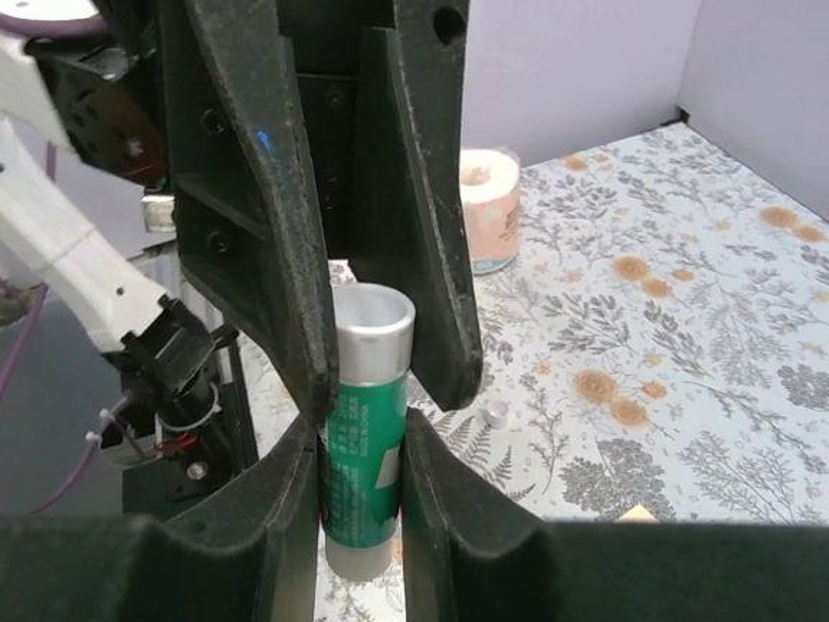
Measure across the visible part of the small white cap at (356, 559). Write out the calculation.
True span ≈ 1.5 cm
Edge pixels: (326, 559), (390, 561)
Apparent span = √((390 - 326)² + (561 - 559)²) = 64 px
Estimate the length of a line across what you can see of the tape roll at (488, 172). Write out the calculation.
True span ≈ 13.9 cm
Edge pixels: (490, 150), (490, 272)
Apparent span = 272 - 150 = 122 px
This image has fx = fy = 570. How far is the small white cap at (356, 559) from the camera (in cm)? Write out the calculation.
Distance = focal length · true span / apparent span = 570 · 1.5 / 64 = 13.4 cm
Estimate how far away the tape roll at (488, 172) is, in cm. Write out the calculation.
Distance = focal length · true span / apparent span = 570 · 13.9 / 122 = 64.9 cm
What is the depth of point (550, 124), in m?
0.833
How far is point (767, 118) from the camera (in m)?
0.720
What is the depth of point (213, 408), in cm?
57.3
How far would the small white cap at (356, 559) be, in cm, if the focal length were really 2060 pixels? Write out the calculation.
Distance = focal length · true span / apparent span = 2060 · 1.5 / 64 = 48.3 cm
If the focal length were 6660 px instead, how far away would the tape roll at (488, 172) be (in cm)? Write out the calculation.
Distance = focal length · true span / apparent span = 6660 · 13.9 / 122 = 758.8 cm
